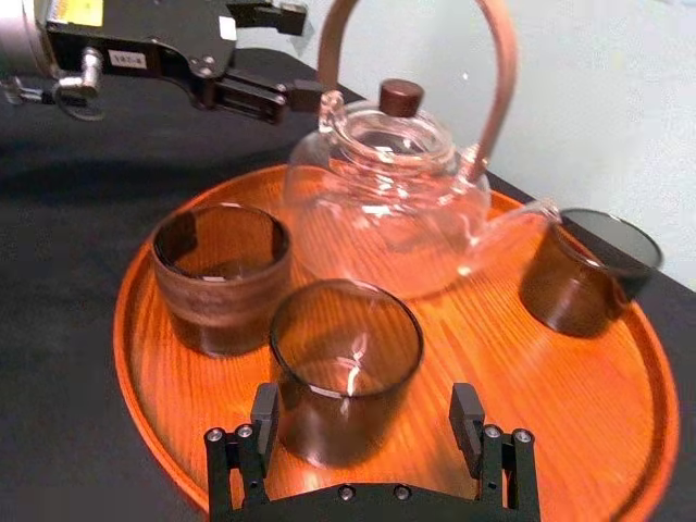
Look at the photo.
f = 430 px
How far away from the viewer does the surface at (x=203, y=61) sit? Measure in inches. Just the number. 9.5
How far away from the viewer does the surface at (x=44, y=266) sit? Measure in inches. Just the number. 11.0
How far away from the viewer does the surface at (x=265, y=67) sit? Measure in inches. Just the number. 26.8
How far away from the viewer does the surface at (x=551, y=265) sit? Measure in inches. Just the number. 10.6
How far away from the viewer does the surface at (x=373, y=345) sit? Measure in inches. Just the number. 8.8
How far away from the viewer does the surface at (x=554, y=471) sit? Measure in inches. Just the number. 8.1
